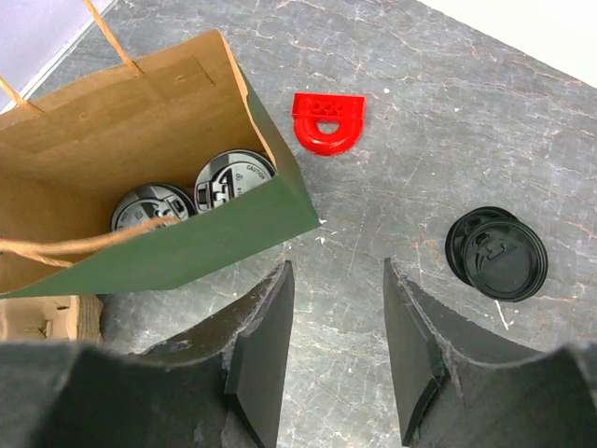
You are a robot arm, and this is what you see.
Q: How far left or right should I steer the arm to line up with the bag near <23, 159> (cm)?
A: 26.4 cm to the left, approximately.
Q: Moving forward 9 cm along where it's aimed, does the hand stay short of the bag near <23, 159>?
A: yes
